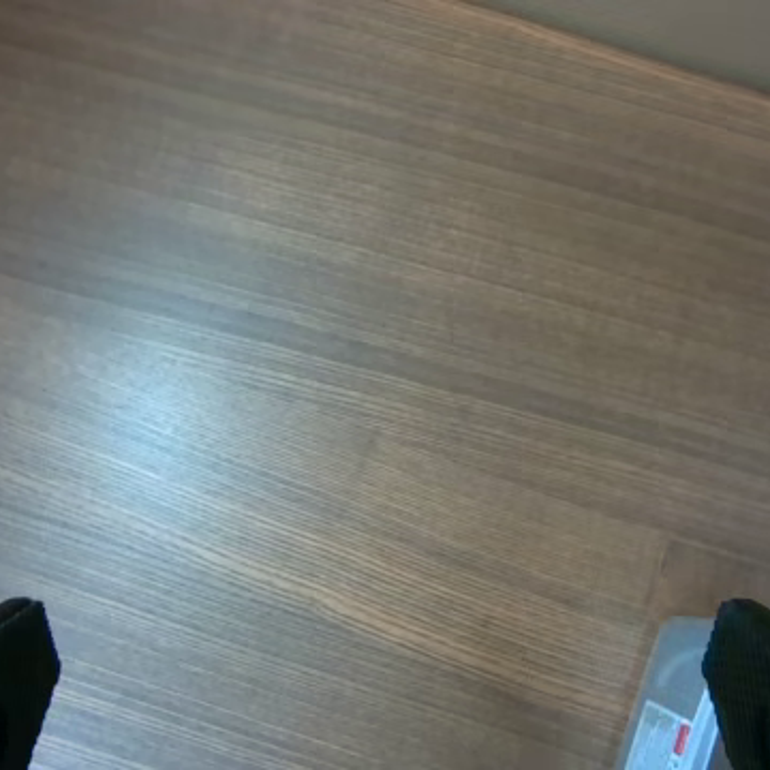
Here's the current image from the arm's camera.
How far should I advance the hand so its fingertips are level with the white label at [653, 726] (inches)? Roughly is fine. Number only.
6
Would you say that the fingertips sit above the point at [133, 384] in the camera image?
no
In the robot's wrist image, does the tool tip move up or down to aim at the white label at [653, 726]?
down
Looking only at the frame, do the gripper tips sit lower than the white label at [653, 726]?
no
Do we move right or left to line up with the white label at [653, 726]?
right
